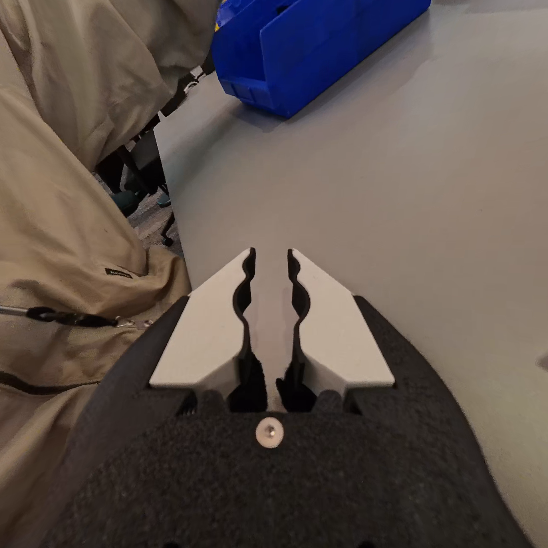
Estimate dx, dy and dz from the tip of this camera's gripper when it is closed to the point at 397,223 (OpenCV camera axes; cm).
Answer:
(9.8, -2.5, 2.8)

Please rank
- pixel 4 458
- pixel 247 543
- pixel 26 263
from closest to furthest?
pixel 247 543 → pixel 4 458 → pixel 26 263

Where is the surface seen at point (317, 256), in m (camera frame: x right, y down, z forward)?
(0.037, -0.015, 0.196)

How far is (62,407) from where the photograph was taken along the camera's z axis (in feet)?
0.661

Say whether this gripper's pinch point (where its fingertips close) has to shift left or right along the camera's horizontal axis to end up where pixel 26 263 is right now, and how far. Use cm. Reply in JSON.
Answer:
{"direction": "left", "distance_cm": 22.4}

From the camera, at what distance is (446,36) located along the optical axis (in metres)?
0.285

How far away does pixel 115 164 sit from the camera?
119.2 centimetres

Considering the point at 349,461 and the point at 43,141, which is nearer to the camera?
the point at 349,461

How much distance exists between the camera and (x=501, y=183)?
163 millimetres

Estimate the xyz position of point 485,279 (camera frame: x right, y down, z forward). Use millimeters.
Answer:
(126, 3, 137)

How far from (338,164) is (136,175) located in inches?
45.62

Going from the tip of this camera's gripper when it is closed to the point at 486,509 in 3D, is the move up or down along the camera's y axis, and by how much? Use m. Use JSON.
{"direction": "down", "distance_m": 0.059}

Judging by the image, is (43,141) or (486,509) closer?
(486,509)

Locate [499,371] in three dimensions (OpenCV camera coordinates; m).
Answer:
(0.112, 0.048, 0.114)

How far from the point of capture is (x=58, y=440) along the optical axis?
19.4 cm

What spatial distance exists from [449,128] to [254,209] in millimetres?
199

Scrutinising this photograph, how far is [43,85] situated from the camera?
0.881ft

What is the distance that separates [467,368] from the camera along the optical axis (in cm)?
12.0

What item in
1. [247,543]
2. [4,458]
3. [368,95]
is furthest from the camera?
[368,95]

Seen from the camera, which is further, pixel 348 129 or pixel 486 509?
pixel 348 129

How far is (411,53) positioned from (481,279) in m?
0.334

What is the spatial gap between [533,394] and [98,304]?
337 millimetres

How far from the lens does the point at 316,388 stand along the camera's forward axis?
72mm

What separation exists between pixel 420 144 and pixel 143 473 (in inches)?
11.03

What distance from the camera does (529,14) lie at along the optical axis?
0.794ft

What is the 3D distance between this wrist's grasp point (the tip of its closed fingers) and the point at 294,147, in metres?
0.212

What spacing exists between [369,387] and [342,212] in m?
0.174
